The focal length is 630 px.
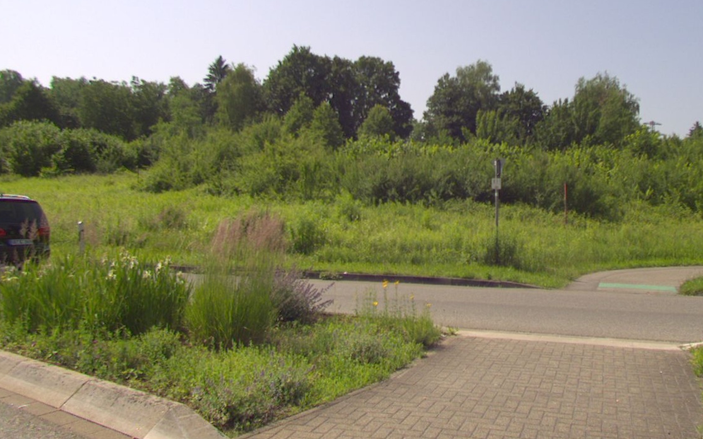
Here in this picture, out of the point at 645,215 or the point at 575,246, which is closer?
the point at 575,246

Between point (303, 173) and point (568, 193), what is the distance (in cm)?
1163

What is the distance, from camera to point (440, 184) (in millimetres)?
25943

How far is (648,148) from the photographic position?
1452 inches

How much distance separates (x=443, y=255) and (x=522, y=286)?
299cm

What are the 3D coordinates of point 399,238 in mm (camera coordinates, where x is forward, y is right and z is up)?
(16087, 1262, -465)

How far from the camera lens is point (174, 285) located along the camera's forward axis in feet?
22.7

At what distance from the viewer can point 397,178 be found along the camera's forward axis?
2570 centimetres

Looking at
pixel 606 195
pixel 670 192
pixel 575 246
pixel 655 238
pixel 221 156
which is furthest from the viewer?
pixel 221 156

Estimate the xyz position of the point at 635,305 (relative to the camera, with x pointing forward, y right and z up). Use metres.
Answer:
(9.70, 4.52, -1.34)

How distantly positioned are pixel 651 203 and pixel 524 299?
1875cm

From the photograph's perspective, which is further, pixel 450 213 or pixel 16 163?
pixel 16 163

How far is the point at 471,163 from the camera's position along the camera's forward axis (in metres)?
26.0

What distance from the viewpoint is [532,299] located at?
1036 centimetres

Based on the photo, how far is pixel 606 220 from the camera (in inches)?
908

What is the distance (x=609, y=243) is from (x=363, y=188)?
10667 millimetres

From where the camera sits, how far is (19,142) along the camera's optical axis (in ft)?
166

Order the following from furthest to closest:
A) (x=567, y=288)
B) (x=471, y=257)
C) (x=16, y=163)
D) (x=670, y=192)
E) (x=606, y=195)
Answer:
(x=16, y=163) → (x=670, y=192) → (x=606, y=195) → (x=471, y=257) → (x=567, y=288)

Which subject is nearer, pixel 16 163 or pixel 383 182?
pixel 383 182

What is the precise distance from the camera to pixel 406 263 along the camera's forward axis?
14759mm

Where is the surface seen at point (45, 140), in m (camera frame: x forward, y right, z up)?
(49.17, -22.53, 5.74)

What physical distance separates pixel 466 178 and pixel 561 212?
13.2 feet

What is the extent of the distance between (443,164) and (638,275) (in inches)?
470
